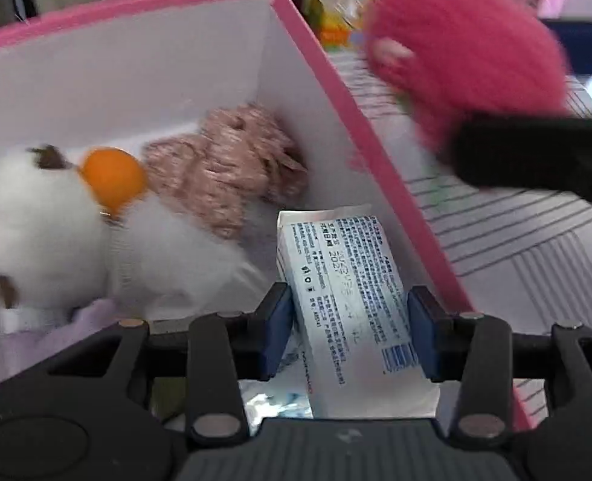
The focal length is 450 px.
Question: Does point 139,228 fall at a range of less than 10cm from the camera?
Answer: Nope.

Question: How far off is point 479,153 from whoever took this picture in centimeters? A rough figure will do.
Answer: 9cm.

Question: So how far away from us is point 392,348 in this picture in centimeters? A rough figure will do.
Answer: 14cm.

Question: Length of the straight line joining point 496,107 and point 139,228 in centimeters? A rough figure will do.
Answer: 16cm.

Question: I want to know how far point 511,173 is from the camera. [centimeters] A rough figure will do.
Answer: 9cm.

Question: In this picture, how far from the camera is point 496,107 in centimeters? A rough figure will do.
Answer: 9cm.

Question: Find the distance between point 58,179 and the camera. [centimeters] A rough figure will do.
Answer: 19cm.

